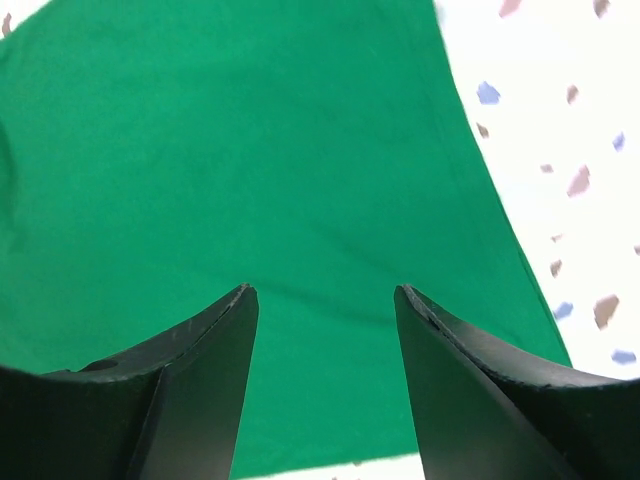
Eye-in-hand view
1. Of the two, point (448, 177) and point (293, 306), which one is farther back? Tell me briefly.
The more distant is point (293, 306).
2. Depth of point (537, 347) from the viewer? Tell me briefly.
I'd estimate 278 mm.
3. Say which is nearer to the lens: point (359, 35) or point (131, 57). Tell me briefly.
Point (359, 35) is closest.
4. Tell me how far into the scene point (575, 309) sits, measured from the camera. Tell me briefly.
267 mm, roughly.
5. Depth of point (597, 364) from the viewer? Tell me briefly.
Somewhere near 272 mm.
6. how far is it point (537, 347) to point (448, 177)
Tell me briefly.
approx 137 mm
